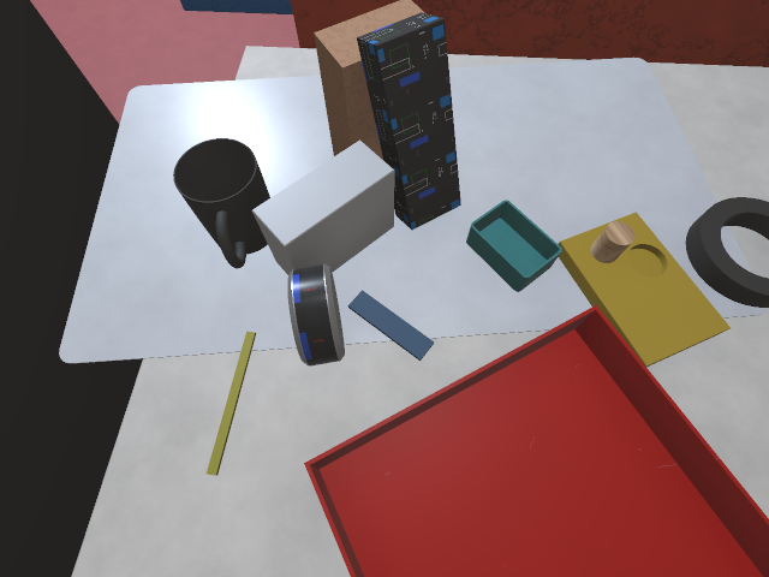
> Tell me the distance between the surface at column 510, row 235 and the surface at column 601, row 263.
Approx. 9.2 cm.
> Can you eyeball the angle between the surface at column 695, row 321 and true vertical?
Approx. 90°.
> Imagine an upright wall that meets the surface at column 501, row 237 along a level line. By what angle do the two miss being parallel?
Approx. 90°.
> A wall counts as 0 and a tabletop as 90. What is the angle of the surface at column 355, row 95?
Approx. 0°.
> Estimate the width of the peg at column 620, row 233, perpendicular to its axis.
Approx. 2.6 cm.
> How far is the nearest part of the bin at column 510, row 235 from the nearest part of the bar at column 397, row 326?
Approx. 9.9 cm.
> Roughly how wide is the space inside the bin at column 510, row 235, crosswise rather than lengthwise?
Approx. 4.7 cm.
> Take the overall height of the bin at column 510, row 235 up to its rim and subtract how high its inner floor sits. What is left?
Approx. 2.8 cm.
